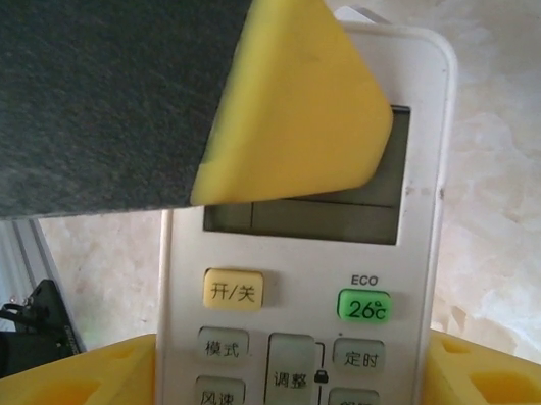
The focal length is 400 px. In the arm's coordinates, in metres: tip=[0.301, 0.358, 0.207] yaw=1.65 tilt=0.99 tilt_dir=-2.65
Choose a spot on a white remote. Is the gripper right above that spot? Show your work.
White remote: at (296, 300)
Spot straight below the gripper: (280, 351)
Gap right in the image ≈ 0.014 m
Gap up in the image ≈ 0.008 m
Image right, in the arm's axes = (cos(yaw), sin(yaw)) = (cos(1.65), sin(1.65)) = (-0.079, 0.997)
Image up, in the arm's axes = (-sin(yaw), cos(yaw)) = (-0.997, -0.079)
Move = gap right × image right + gap up × image up = 0.014 × (-0.079, 0.997) + 0.008 × (-0.997, -0.079) = (-0.009, 0.013) m
Target = tip + move = (0.301, 0.358) + (-0.009, 0.013) = (0.292, 0.371) m
Distance to move = √((-0.009)² + 0.013²) = 0.016 m
Lined up (within 0.02 m)? 0.016 < 0.02, so yes
